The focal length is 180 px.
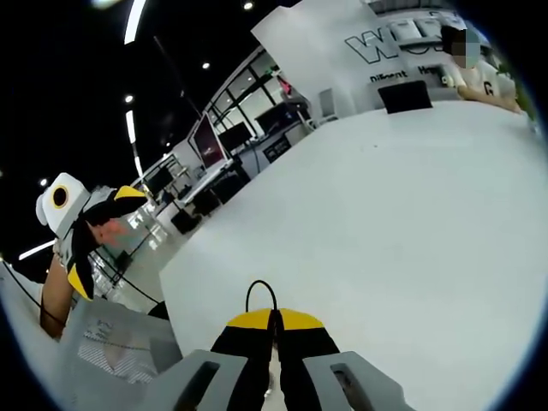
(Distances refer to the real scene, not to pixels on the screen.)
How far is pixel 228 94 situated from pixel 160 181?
2476mm

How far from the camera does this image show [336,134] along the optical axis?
69.0cm

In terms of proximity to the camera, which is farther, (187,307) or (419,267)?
(187,307)

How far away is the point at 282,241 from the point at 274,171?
0.428m

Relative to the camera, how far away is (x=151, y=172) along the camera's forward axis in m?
4.212

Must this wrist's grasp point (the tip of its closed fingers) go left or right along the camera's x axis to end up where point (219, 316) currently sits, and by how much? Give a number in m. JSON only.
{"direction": "left", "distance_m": 0.085}

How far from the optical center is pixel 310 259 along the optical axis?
232 millimetres

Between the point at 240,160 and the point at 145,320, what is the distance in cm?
75.9

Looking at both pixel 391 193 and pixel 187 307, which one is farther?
pixel 187 307

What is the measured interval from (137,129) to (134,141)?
0.854 feet

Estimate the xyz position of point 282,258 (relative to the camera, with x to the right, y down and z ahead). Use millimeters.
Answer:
(11, 57, 264)

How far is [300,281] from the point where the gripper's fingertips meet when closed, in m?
0.092

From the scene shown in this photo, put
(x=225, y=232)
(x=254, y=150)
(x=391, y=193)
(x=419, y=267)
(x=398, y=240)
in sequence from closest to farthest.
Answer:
(x=419, y=267) < (x=398, y=240) < (x=391, y=193) < (x=225, y=232) < (x=254, y=150)

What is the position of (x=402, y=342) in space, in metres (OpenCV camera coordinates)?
(0.104, 0.100, 0.095)

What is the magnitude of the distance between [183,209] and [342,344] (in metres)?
3.873

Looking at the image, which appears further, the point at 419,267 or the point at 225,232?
the point at 225,232

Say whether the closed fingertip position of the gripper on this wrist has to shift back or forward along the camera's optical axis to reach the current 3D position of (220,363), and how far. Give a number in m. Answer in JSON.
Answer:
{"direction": "back", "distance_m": 0.080}

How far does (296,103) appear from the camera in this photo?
2.075 metres

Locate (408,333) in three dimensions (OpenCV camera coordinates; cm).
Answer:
(11.0, 9.5, 9.8)

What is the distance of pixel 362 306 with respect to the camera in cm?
14.4

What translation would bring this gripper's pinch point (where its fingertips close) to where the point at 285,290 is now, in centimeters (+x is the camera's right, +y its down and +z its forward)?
(0.8, 2.6, 8.6)

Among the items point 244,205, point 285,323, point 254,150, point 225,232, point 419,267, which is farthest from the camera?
point 254,150

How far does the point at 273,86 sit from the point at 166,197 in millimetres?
3089

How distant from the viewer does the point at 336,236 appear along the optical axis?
23.9 centimetres

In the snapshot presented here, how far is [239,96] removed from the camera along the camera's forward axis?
334.5 centimetres

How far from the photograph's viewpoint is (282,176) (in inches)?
22.43

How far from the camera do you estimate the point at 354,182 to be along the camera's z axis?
32.2 centimetres
